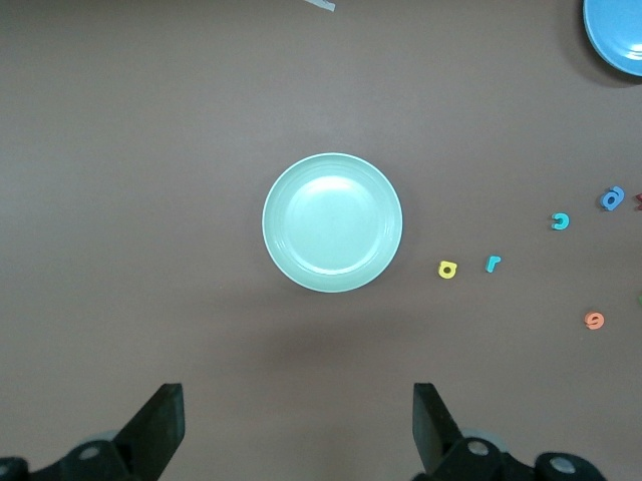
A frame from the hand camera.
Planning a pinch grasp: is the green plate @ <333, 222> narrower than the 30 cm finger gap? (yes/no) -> Yes.
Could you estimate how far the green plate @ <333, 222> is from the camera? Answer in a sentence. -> The green plate @ <333, 222> sits 22.2 in from the camera.
